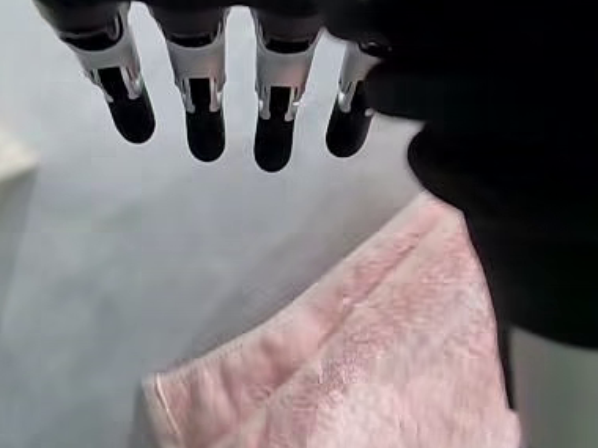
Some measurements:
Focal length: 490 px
**Question:** What's the range from the camera to the spot at (296, 324)?
Options: 138.1cm | 297.6cm | 64.1cm | 29.7cm
**Answer:** 29.7cm

**Question:** Between the spot at (254, 187) and the spot at (586, 404), what's the distance?
Options: 96.2cm | 62.8cm | 26.8cm | 41.0cm
**Answer:** 26.8cm

**Question:** Out of the spot at (274, 425) and the spot at (33, 423), which is closer in?
Options: the spot at (274, 425) | the spot at (33, 423)
**Answer:** the spot at (274, 425)

**Question:** Depth-wise, how much farther is the spot at (457, 219) than the spot at (188, 29)?
Options: 8.4cm | 16.3cm | 4.3cm | 2.2cm
**Answer:** 16.3cm

**Question:** Which object lies further away from the lens, the spot at (254, 187) or the spot at (586, 404)?
Options: the spot at (254, 187) | the spot at (586, 404)
**Answer:** the spot at (254, 187)

